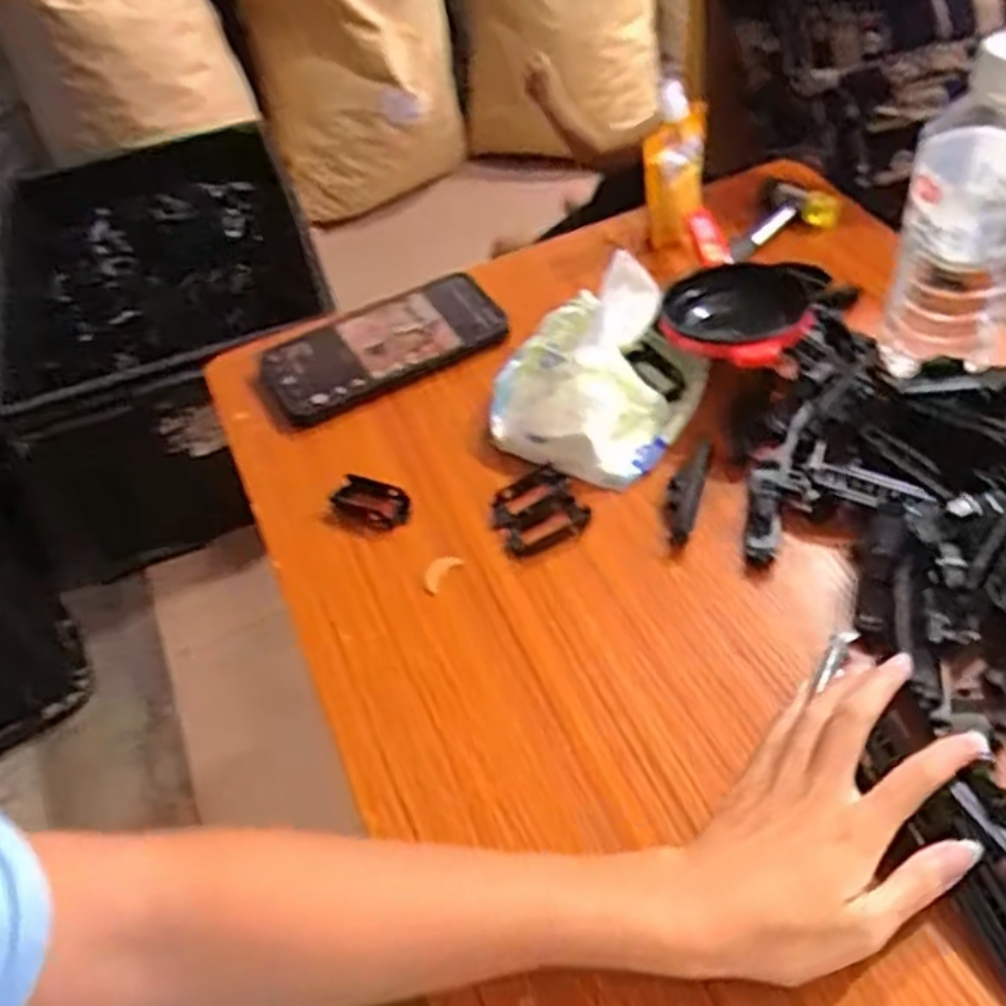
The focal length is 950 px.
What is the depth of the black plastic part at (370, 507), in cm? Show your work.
Edge pixels: (330, 494), (410, 519)
True size ≈ 4.9 cm
Apparent size = √((410 - 330)² + (519 - 494)²) = 84 px
Distance from the camera = focal length × true size / apparent size = 950 × 4.9 / 84 = 55.4 cm
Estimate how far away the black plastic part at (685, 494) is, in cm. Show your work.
Edge pixels: (702, 440), (674, 550)
True size ≈ 6.5 cm
Apparent size = √((702 - 674)² + (550 - 440)²) = 114 px
Distance from the camera = focal length × true size / apparent size = 950 × 6.5 / 114 = 54.2 cm
